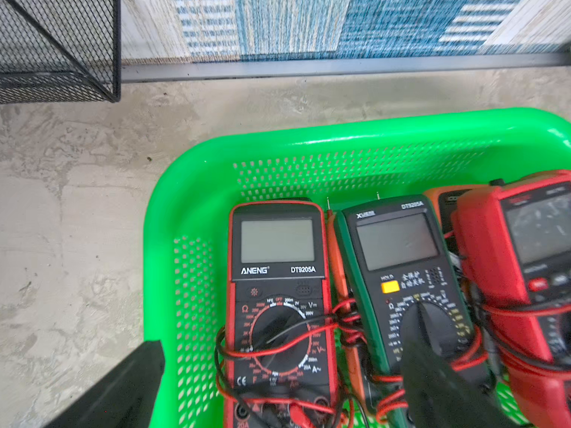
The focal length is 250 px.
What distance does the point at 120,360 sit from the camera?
24.5 centimetres

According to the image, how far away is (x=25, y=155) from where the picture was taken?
0.276m

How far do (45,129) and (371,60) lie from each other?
1.339 feet

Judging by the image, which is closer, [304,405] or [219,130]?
[304,405]

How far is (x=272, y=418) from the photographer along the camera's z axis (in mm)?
170

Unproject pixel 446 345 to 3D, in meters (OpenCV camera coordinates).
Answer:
(0.116, 0.089, 0.184)

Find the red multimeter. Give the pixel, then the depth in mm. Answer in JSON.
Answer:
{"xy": [543, 246], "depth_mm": 171}

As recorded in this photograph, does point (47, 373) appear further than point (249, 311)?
Yes

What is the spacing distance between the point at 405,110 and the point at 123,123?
342 millimetres

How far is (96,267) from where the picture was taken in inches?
10.20

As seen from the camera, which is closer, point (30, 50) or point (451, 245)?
point (451, 245)

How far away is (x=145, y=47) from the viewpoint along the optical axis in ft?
0.979

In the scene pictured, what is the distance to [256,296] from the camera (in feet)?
0.644

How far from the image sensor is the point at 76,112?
0.947ft

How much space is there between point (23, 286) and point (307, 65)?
39.7cm

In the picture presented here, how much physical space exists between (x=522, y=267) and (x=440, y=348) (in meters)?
0.075

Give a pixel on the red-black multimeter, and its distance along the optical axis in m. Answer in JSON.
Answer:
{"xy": [277, 284], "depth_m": 0.199}

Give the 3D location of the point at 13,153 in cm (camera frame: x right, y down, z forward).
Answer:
(-30.4, -6.4, 27.6)

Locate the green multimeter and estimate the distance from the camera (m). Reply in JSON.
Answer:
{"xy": [399, 265], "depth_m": 0.197}

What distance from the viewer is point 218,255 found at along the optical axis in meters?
0.249
